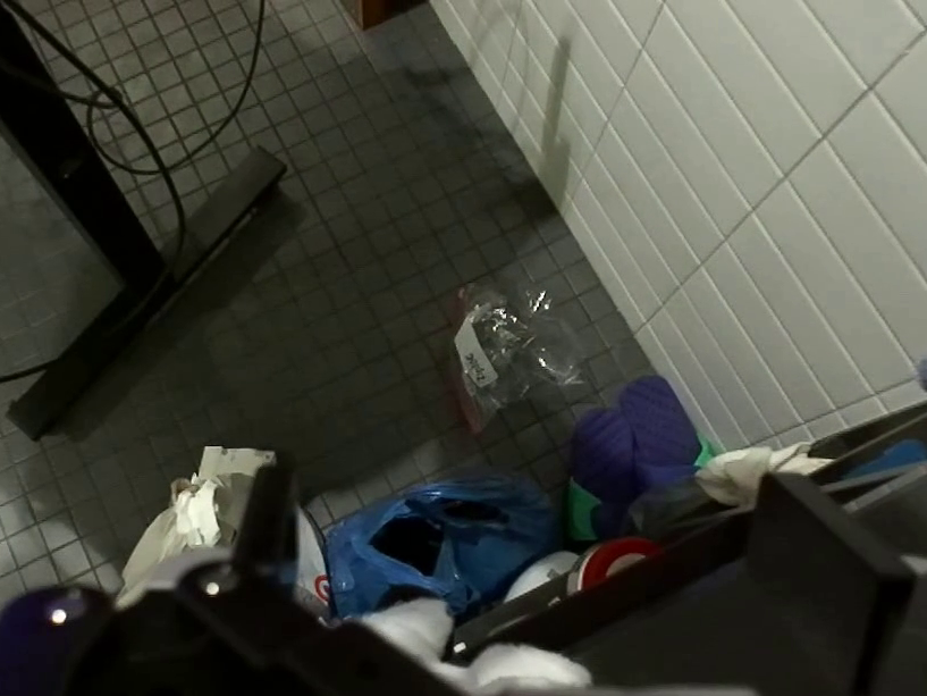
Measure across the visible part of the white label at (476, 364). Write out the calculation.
Actual span ≈ 9.8 cm
Opposite edges: (459, 329), (487, 386)
Span in pixels = √((487 − 459)² + (386 − 329)²) = 64 px
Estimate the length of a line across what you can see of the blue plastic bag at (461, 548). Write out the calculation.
Actual span ≈ 33.1 cm
Opposite edges: (328, 568), (557, 534)
Span in pixels = √((557 − 328)² + (568 − 534)²) = 232 px
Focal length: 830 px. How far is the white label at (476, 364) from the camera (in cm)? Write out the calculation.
Distance = focal length × actual span ÷ span in pixels = 830 × 9.8 ÷ 64 = 127.1 cm
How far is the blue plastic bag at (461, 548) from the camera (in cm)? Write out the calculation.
Distance = focal length × actual span ÷ span in pixels = 830 × 33.1 ÷ 232 = 118.4 cm
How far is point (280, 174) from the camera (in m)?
1.351
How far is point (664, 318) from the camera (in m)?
1.214
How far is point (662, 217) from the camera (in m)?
1.091
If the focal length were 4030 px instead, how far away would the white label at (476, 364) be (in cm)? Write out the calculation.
Distance = focal length × actual span ÷ span in pixels = 4030 × 9.8 ÷ 64 = 617.1 cm
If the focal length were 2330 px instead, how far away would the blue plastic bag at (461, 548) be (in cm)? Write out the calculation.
Distance = focal length × actual span ÷ span in pixels = 2330 × 33.1 ÷ 232 = 332.4 cm
